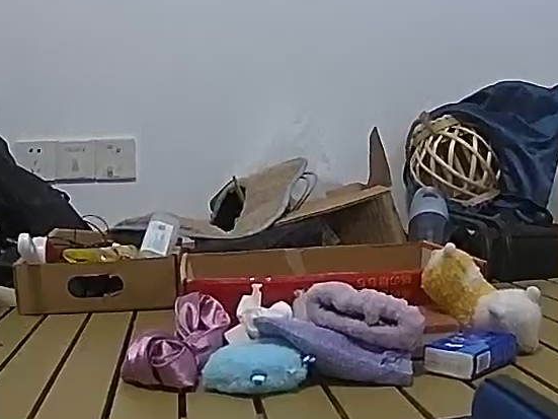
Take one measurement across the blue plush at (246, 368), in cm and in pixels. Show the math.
Physical size ≈ 8.8 cm
Edges: (203, 368), (310, 368)
Size in the image = 310 − 203 = 107 px
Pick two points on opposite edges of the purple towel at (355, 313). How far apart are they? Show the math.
Physical size ≈ 11.4 cm
Edges: (299, 293), (423, 337)
Size in the image = √((423 − 299)² + (337 − 293)²) = 132 px
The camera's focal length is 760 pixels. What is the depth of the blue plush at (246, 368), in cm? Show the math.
Depth = focal length × physical size ÷ size in the image = 760 × 8.8 ÷ 107 = 62.5 cm
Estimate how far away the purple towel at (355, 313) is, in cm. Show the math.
Depth = focal length × physical size ÷ size in the image = 760 × 11.4 ÷ 132 = 65.6 cm
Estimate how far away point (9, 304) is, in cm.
102.6
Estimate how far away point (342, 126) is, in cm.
160.2
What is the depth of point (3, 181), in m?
1.33
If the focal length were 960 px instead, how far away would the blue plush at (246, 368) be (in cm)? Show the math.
Depth = focal length × physical size ÷ size in the image = 960 × 8.8 ÷ 107 = 79.0 cm
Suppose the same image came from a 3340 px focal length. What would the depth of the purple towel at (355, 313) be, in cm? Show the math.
Depth = focal length × physical size ÷ size in the image = 3340 × 11.4 ÷ 132 = 288.5 cm
